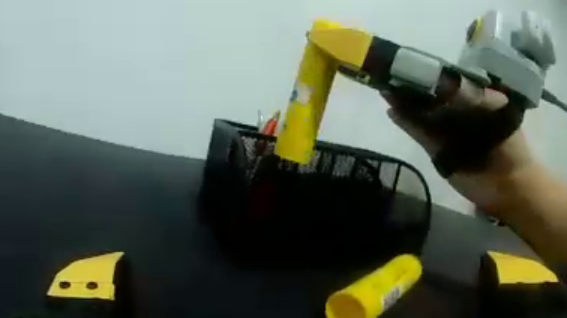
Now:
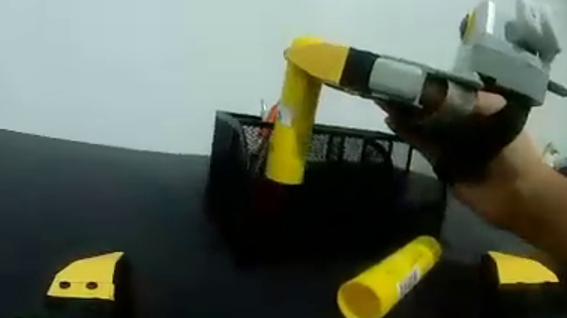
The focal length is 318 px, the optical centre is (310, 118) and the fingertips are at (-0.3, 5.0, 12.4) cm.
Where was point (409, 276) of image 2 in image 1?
[392, 291]
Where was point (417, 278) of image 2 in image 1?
[399, 293]
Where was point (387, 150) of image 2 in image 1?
[376, 169]
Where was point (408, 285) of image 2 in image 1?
[391, 299]
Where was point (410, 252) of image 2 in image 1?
[394, 269]
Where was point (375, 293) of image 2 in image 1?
[362, 304]
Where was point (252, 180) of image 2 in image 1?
[248, 186]
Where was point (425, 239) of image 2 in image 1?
[407, 257]
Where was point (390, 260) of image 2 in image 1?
[376, 274]
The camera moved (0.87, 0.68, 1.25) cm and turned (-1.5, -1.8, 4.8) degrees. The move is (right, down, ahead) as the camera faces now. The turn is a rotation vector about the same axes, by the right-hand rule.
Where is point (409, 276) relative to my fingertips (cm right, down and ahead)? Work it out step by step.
Same point in image 1: (392, 291)
Lens distortion: too large to triangulate
Depth ≈ 17.6 cm
Right of the camera ≈ 6.2 cm
Down from the camera ≈ 10.0 cm
Offset = (right, down, depth) − fingertips = (6.2, 10.0, 17.6) − (-0.3, 5.0, 12.4) = (6.5, 5.0, 5.2) cm
Between the fingers? no
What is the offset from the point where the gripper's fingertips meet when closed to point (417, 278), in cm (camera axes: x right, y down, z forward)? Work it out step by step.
Same point in image 1: (399, 293)
Lens distortion: too large to triangulate
Depth ≈ 18.3 cm
Right of the camera ≈ 7.1 cm
Down from the camera ≈ 10.5 cm
Offset = (right, down, depth) − fingertips = (7.1, 10.5, 18.3) − (-0.3, 5.0, 12.4) = (7.4, 5.5, 5.9) cm
Between the fingers? no
